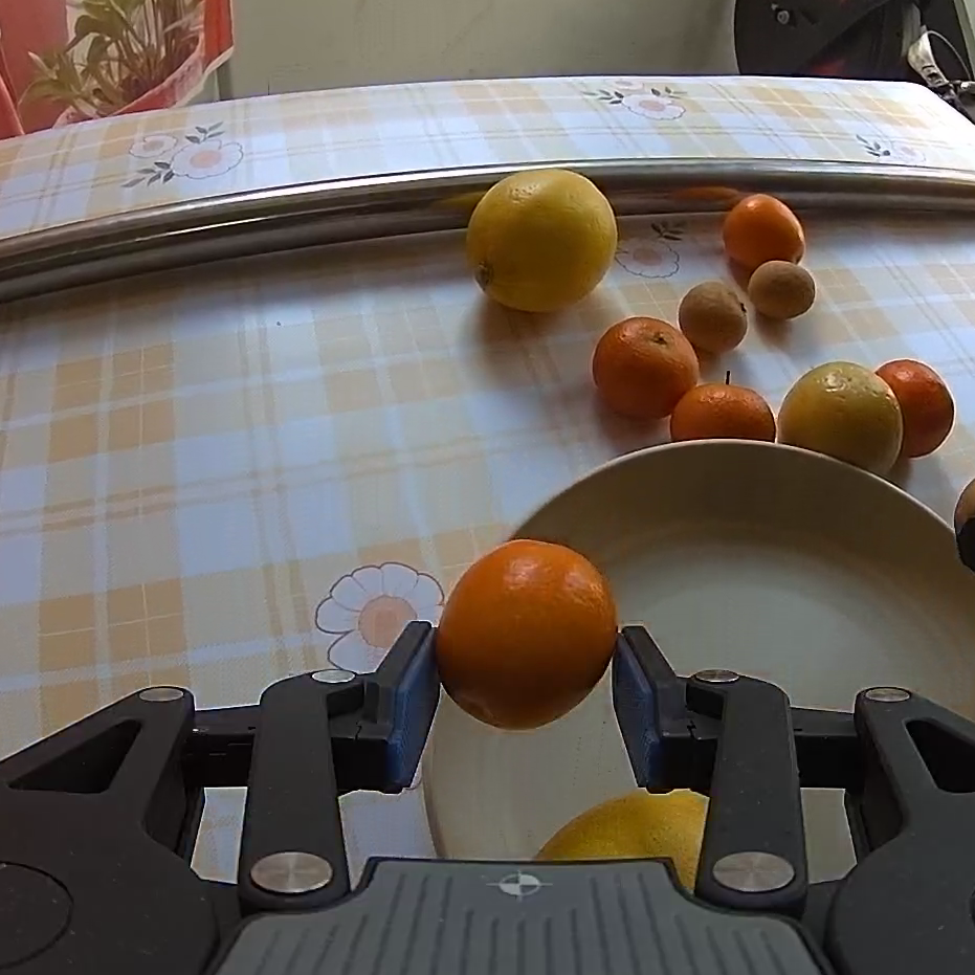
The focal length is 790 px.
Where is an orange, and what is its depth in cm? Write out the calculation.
Location: (527, 629)
Edges: (482, 722), (570, 547)
Span in the image = √((570 − 482)² + (722 − 547)²) = 196 px
Real span ≈ 3.7 cm
Distance = focal length × real span ÷ span in the image = 790 × 3.7 ÷ 196 = 14.9 cm
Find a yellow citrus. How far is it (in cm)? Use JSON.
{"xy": [621, 828], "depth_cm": 14.9}
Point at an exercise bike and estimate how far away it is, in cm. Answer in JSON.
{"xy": [851, 1], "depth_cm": 101.1}
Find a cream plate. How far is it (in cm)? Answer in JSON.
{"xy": [799, 588], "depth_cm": 24.5}
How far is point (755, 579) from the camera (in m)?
0.24
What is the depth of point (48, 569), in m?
0.22
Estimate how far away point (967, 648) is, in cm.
22.8
